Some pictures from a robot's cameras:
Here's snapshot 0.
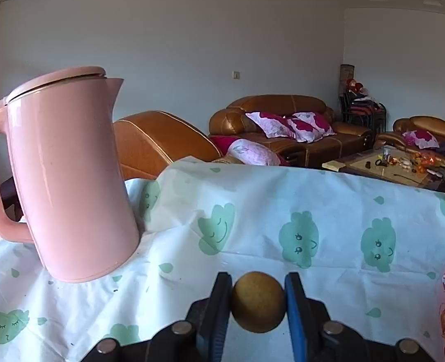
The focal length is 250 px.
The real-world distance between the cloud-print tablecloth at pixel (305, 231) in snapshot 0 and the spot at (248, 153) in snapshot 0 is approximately one hundred eight centimetres.
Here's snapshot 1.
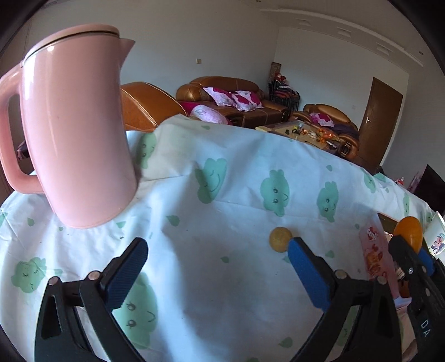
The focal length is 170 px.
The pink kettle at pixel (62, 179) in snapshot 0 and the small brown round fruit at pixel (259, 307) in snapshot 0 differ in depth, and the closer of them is the small brown round fruit.
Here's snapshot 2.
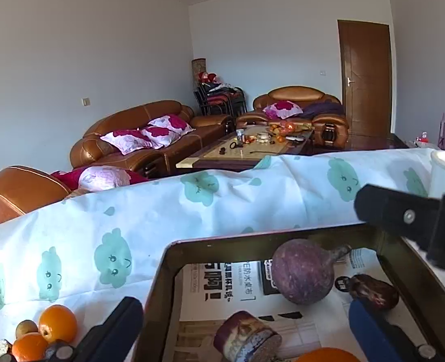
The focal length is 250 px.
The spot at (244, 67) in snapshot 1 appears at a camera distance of two hundred eighty-five centimetres.
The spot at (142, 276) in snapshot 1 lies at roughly twelve centimetres from the camera.
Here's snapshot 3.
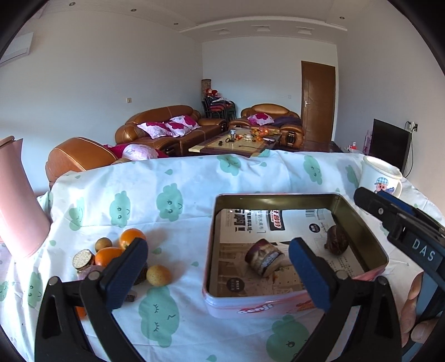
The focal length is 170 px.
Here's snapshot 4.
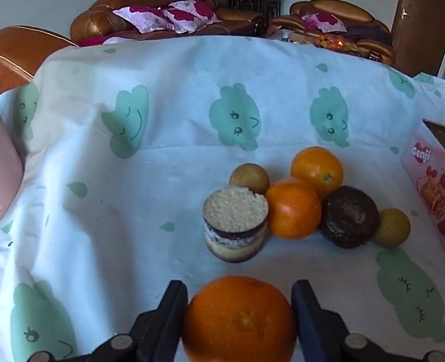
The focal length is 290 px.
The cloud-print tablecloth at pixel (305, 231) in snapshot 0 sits twenty-six centimetres from the camera.
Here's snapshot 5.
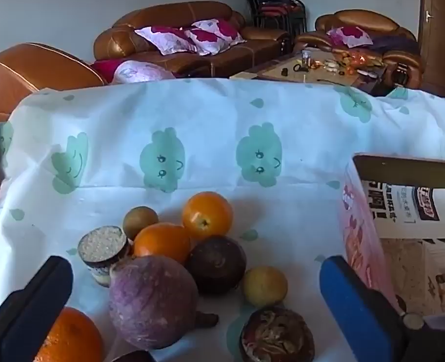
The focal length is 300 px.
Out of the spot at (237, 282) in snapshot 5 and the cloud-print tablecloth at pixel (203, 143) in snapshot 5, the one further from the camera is the cloud-print tablecloth at pixel (203, 143) in snapshot 5.
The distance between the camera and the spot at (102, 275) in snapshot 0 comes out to twenty-four centimetres.
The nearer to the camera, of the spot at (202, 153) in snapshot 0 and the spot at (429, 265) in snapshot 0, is the spot at (429, 265) in snapshot 0.
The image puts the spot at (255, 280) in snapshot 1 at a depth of fourteen centimetres.
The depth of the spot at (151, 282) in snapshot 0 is twenty centimetres.
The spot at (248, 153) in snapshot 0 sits one hundred thirty-two centimetres from the camera.
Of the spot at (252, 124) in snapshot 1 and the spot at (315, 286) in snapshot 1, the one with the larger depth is the spot at (252, 124) in snapshot 1.
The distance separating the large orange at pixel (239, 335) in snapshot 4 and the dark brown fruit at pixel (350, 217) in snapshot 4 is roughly ten centimetres.
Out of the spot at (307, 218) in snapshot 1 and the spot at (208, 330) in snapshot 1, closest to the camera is the spot at (208, 330) in snapshot 1.
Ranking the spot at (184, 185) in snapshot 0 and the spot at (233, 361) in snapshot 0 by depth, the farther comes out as the spot at (184, 185) in snapshot 0.
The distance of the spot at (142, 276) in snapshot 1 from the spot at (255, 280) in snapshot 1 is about ten centimetres.
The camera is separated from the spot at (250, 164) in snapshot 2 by one hundred fifty centimetres.
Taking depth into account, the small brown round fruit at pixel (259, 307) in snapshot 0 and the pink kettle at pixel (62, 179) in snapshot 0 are twenty-one centimetres apart.
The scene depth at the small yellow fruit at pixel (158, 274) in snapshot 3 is fifteen centimetres.
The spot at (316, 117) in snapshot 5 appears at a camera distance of twenty-nine centimetres.
